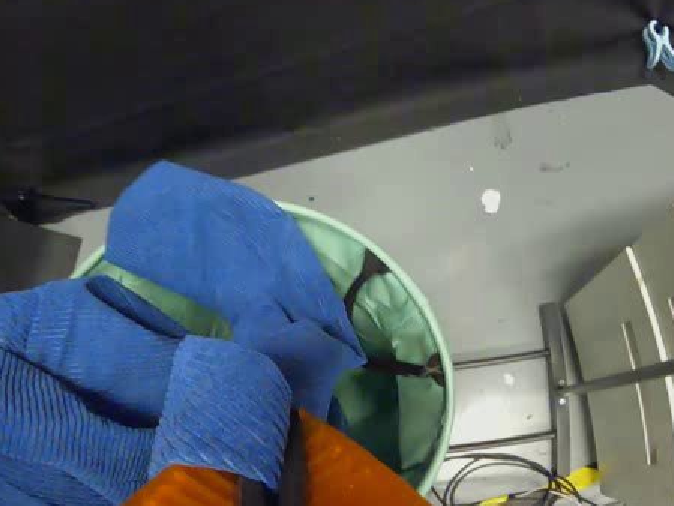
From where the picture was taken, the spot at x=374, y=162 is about 1053 millimeters away.
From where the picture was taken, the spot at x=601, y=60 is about 936 millimeters away.
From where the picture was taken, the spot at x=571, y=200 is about 908 millimeters away.
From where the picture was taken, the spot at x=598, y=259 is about 852 millimeters away.
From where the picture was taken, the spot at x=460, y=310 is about 887 millimeters away.
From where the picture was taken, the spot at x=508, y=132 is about 996 millimeters away.
